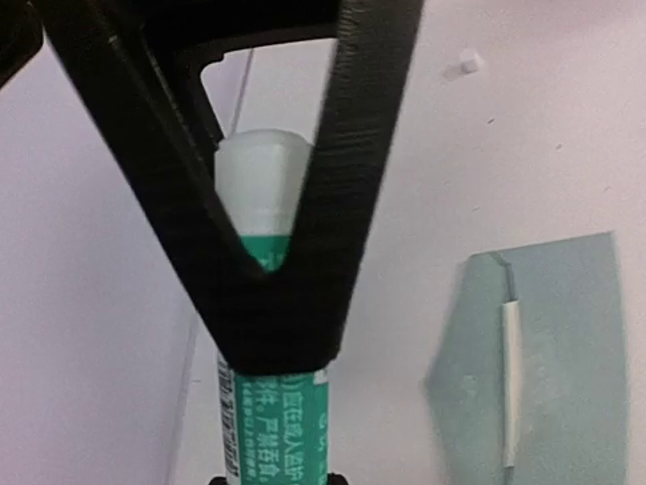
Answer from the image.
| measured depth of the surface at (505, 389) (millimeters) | 330 |
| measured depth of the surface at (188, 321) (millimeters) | 600 |
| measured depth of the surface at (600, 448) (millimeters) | 268 |
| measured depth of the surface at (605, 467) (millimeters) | 260 |
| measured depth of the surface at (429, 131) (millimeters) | 467 |
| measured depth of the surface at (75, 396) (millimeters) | 483 |
